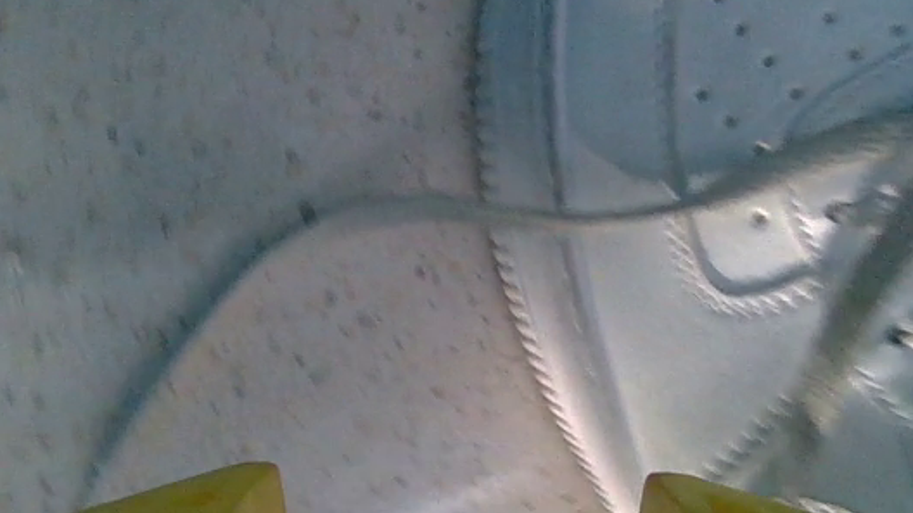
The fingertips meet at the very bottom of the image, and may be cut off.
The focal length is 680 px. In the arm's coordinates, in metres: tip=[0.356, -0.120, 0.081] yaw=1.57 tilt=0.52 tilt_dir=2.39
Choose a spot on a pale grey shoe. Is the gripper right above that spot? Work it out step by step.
Pale grey shoe: at (701, 9)
Spot straight below the gripper: (357, 378)
Offset right in the picture: about 0.052 m
Offset up in the picture: about 0.076 m
Picture right, in the arm's axes = (cos(yaw), sin(yaw)) = (cos(1.57), sin(1.57)) = (0.001, 1.000)
Picture up, in the arm's axes = (-sin(yaw), cos(yaw)) = (-1.000, 0.001)
Move = offset right * picture right + offset up * picture up = 0.052 * (0.001, 1.000) + 0.076 * (-1.000, 0.001) = (-0.076, 0.052) m
New position = tip + move = (0.356, -0.120) + (-0.076, 0.052) = (0.280, -0.068) m
Distance to move = sqrt((-0.076)^2 + 0.052^2) = 0.092 m
Lined up (within 0.02 m)? 0.092 >= 0.02, so no
